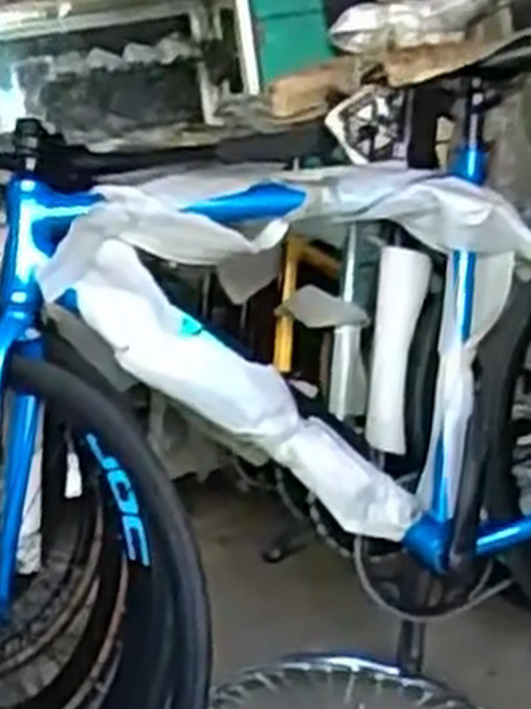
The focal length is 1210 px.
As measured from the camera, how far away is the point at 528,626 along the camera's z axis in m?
1.80

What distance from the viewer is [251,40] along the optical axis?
2.87 meters

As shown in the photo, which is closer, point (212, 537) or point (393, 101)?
point (393, 101)

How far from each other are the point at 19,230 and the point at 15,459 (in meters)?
0.28

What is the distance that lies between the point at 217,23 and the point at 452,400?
149.4cm

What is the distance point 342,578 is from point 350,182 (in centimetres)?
98.5

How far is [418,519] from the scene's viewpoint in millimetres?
1465

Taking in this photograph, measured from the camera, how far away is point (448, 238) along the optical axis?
1.49 m

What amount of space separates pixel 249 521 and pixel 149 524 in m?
1.19

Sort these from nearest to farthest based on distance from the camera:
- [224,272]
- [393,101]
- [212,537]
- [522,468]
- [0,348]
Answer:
[0,348] < [522,468] < [393,101] < [224,272] < [212,537]

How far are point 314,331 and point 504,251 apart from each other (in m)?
0.48

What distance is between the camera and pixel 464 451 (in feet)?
4.94

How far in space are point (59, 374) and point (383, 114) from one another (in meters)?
0.71

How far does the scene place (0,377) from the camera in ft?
4.62

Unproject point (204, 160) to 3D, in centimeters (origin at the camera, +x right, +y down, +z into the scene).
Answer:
(-7.3, -23.3, 145.5)

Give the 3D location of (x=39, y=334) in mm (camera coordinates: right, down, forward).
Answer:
(-259, -23, 1374)

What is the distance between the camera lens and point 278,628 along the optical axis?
2.26m

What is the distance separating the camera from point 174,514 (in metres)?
1.33

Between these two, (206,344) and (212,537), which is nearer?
(206,344)

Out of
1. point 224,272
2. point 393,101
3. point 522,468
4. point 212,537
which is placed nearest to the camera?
point 522,468

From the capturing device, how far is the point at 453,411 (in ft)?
4.91

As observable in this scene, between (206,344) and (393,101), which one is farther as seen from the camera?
(393,101)

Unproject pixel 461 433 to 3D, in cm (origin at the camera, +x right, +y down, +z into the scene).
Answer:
(24.8, 10.0, 152.9)
